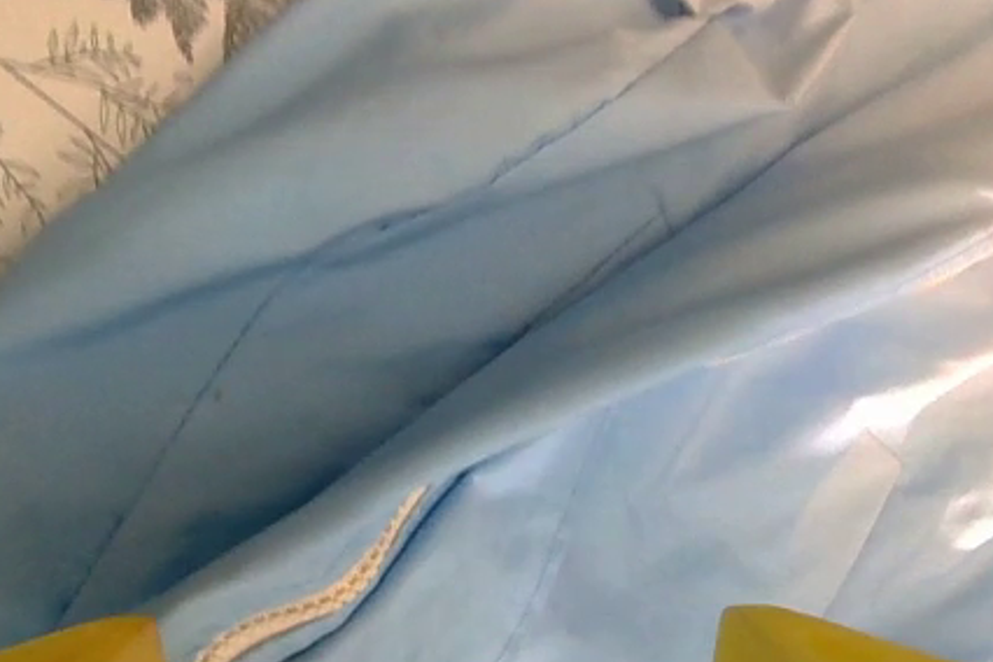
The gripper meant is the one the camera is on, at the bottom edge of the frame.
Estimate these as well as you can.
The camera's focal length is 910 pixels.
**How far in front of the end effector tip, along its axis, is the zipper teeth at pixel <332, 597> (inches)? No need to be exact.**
It's 3 inches.

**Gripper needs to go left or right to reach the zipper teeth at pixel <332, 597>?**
Hmm, left.

